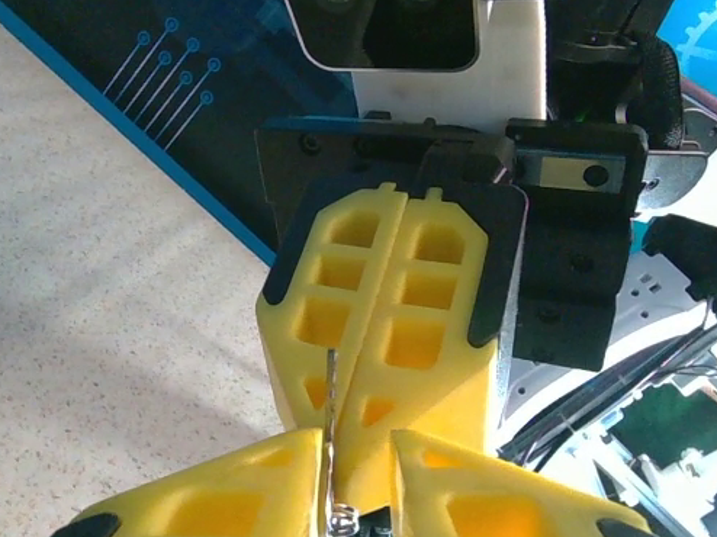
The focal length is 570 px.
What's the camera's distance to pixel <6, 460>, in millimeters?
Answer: Pixel <6, 460> sits about 322mm away.
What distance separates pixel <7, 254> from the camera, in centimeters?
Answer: 42.8cm from the camera.
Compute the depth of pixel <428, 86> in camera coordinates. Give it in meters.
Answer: 0.149m or so.
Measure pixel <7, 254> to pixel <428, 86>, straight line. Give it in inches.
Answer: That's roughly 15.9in.
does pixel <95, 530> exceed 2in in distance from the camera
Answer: yes
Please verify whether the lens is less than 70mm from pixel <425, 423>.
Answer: no
